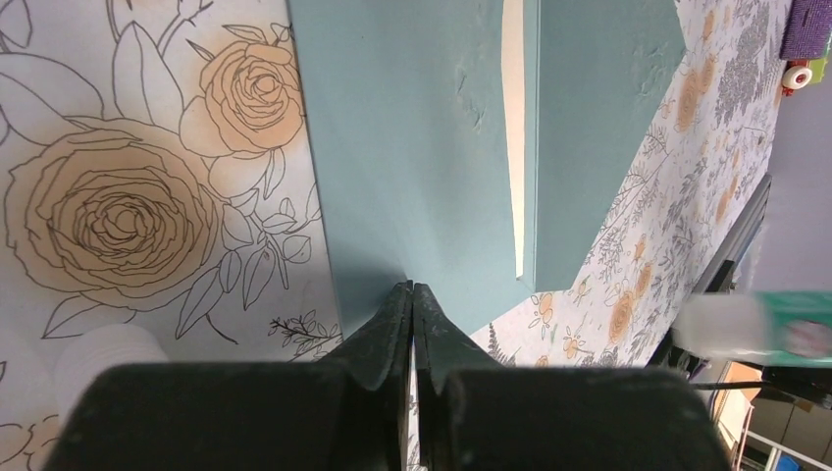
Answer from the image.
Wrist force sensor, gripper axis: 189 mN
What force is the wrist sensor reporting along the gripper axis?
The wrist sensor is reporting 189 mN.
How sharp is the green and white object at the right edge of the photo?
Very blurry and out of focus.
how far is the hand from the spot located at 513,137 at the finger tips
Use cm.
Estimated at 8.0cm.
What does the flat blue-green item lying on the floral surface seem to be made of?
It seems to be made of card or stiff paper.
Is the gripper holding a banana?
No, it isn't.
